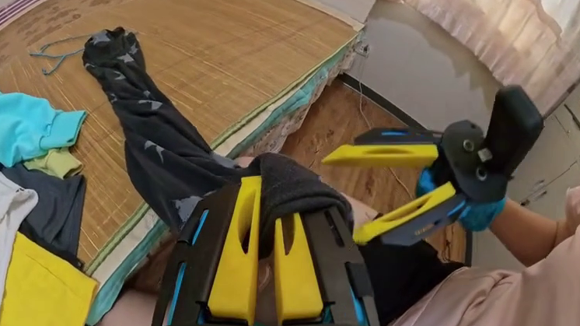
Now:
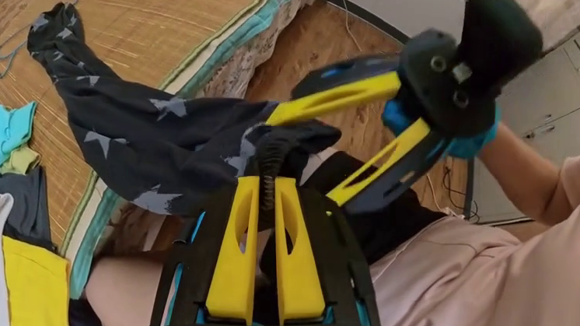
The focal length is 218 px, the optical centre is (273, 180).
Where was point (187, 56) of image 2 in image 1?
[248, 114]
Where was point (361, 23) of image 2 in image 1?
[372, 105]
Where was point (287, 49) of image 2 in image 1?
[308, 123]
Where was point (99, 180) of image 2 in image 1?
[149, 207]
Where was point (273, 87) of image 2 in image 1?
[293, 154]
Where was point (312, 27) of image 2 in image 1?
[329, 105]
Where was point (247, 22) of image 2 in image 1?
[295, 95]
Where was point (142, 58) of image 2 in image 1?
[205, 106]
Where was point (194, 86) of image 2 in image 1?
[250, 142]
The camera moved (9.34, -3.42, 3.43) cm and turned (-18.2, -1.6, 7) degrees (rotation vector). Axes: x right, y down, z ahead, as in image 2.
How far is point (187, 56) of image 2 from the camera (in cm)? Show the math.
Same point in image 1: (248, 114)
Lens distortion: too large to triangulate
Estimated depth ≈ 35.1 cm
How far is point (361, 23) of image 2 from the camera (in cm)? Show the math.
Same point in image 1: (372, 105)
Lens distortion: too large to triangulate
Estimated depth ≈ 120.8 cm
